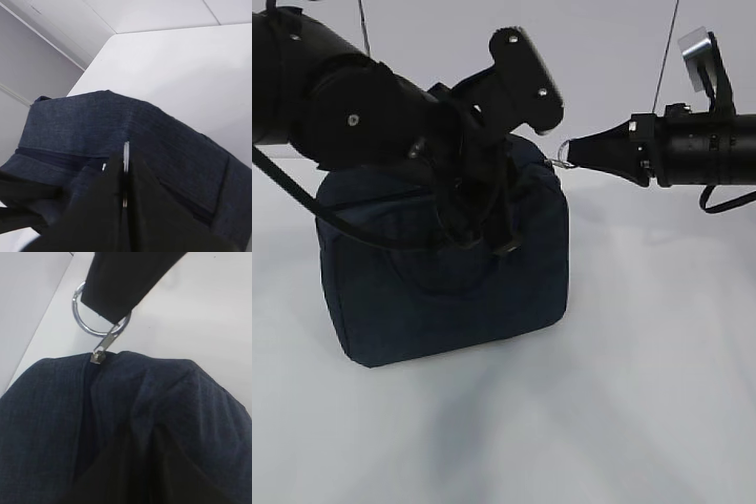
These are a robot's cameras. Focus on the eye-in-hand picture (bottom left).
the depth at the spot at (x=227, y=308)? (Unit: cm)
Its depth is about 31.8 cm.
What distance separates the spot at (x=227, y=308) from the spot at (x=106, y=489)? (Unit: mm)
That's roughly 290 mm.
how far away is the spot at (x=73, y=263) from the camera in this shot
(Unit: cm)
44.8 cm.
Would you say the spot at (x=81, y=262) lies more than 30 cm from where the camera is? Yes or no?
yes
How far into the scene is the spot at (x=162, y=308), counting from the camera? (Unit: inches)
It's 13.9 in away.
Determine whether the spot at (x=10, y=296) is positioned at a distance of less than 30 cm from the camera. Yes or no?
no
